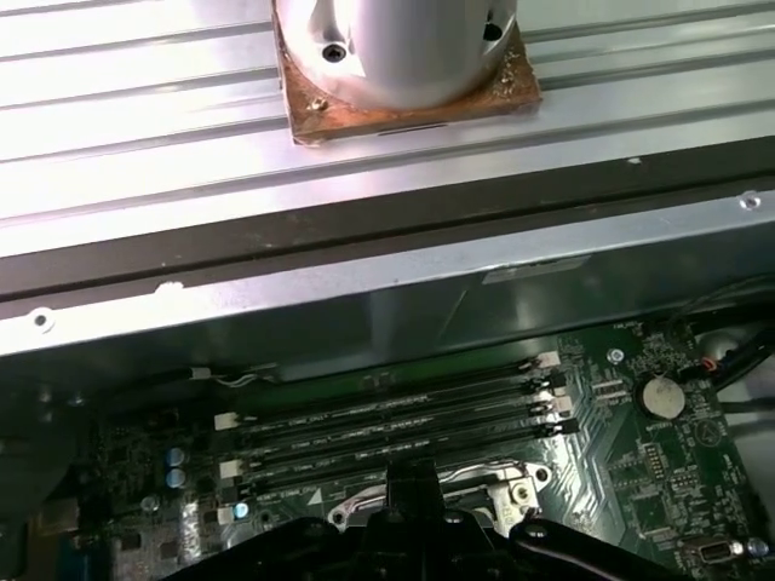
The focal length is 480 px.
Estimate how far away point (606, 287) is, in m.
0.174
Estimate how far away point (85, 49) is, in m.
0.307
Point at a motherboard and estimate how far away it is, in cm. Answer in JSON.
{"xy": [579, 429], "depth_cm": 20.9}
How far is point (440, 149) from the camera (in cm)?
29.2
